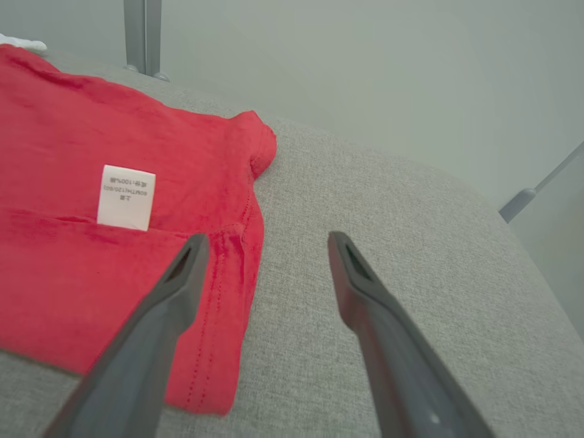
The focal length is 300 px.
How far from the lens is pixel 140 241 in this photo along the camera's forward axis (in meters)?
0.156

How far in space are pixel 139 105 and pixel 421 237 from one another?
27.1 cm

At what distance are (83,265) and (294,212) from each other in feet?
0.470

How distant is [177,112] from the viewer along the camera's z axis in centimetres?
27.0

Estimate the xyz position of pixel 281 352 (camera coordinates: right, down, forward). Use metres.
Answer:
(-0.005, 0.068, 0.154)

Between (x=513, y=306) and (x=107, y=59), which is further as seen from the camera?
(x=107, y=59)

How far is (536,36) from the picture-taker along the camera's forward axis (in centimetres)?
57.0

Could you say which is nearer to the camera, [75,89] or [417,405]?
[417,405]

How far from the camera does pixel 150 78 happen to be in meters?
0.333

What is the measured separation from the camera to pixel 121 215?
0.153 meters

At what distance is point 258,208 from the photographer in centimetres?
20.8

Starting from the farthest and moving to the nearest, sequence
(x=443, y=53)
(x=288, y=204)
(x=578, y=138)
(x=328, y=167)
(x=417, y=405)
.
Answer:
(x=578, y=138)
(x=443, y=53)
(x=328, y=167)
(x=288, y=204)
(x=417, y=405)

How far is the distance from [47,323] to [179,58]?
0.641 m

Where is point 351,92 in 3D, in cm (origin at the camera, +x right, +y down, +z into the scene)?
(12.4, -26.8, 65.2)

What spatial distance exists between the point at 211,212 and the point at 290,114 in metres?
0.551

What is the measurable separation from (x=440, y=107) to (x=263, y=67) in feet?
1.256

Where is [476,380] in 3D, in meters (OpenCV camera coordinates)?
(0.108, 0.095, 0.187)

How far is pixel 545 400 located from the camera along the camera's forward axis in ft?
0.649

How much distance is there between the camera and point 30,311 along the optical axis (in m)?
0.116

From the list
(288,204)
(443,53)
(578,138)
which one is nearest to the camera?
(288,204)

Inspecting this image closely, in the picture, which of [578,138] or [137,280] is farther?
[578,138]

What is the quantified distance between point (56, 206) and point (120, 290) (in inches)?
2.69

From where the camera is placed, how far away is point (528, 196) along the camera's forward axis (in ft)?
2.617
